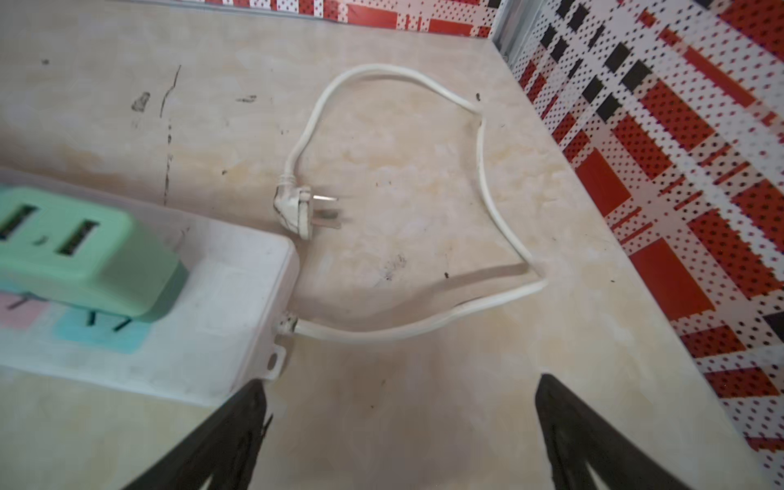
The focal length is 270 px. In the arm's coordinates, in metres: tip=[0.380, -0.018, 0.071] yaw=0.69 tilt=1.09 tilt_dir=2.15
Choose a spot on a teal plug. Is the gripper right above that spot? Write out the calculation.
Teal plug: at (80, 256)
Where the gripper would land: (373, 414)
Error right in the picture ≈ -0.103 m
Error up in the picture ≈ 0.031 m
Picture right, in the arm's axes = (cos(yaw), sin(yaw)) = (cos(0.69), sin(0.69)) = (0.771, 0.637)
Picture up, in the arm's axes = (-sin(yaw), cos(yaw)) = (-0.637, 0.771)
Move = error right × picture right + error up × picture up = -0.103 × (0.771, 0.637) + 0.031 × (-0.637, 0.771) = (-0.099, -0.042) m
Goal = tip + move = (0.380, -0.018) + (-0.099, -0.042) = (0.281, -0.060) m
Distance to move = √((-0.099)² + (-0.042)²) = 0.108 m
Lined up (within 0.02 m)? 0.108 ≥ 0.02, so no
